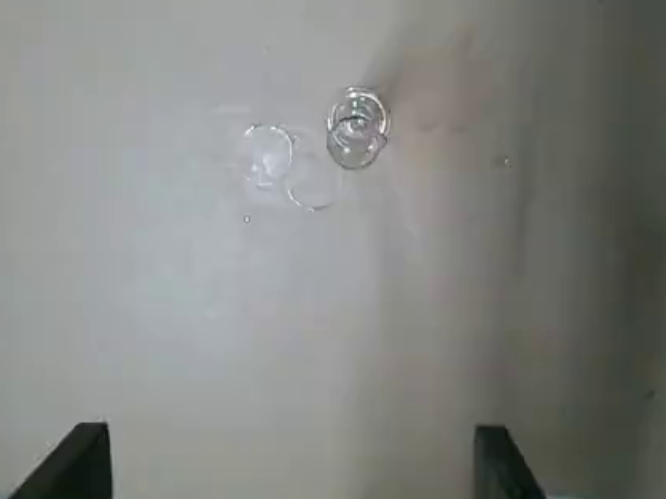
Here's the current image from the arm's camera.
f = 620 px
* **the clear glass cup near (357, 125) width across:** 5.7 centimetres
